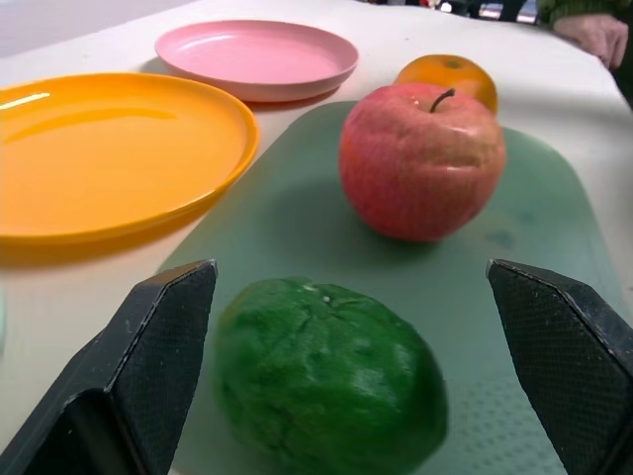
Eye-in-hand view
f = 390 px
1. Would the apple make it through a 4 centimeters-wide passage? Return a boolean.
False
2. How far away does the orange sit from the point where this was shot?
26 centimeters
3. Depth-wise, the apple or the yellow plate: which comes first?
The apple
